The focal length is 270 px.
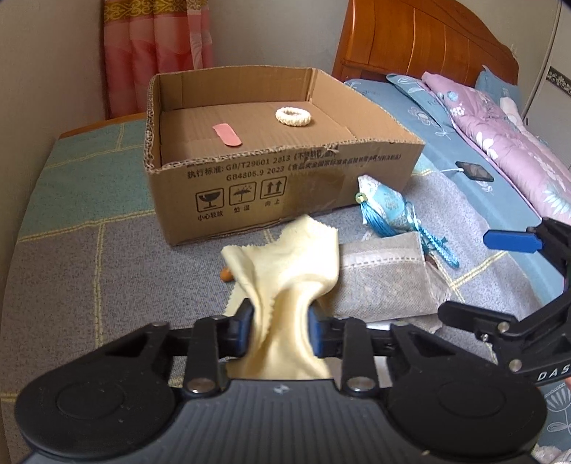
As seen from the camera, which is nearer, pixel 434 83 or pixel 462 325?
pixel 462 325

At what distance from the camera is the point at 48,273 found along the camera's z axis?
0.537ft

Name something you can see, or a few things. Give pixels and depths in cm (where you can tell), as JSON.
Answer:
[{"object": "open cardboard box", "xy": [284, 185], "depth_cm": 20.4}, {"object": "cream knitted ring", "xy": [292, 116]}, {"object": "pale yellow cloth", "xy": [288, 262], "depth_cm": 17.5}, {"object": "pink strip", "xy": [226, 135], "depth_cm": 29.1}]

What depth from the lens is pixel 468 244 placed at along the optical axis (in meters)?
0.266

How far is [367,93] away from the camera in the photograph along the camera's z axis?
0.938 metres

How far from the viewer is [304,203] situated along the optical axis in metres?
0.231

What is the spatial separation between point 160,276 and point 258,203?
3.68 inches

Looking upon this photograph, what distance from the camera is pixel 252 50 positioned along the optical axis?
3.230 ft

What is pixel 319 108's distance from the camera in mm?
399

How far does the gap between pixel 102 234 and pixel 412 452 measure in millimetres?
252

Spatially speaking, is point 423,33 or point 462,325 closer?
point 462,325

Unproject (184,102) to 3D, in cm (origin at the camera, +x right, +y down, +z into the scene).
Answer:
(-14.3, -18.6, 33.8)

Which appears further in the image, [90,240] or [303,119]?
[303,119]

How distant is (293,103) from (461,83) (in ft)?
4.883

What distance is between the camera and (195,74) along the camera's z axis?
1.035 feet

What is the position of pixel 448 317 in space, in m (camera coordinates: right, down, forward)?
(0.099, 0.051, 0.138)

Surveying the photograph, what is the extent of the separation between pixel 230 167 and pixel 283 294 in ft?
0.283

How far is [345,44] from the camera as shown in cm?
94.9
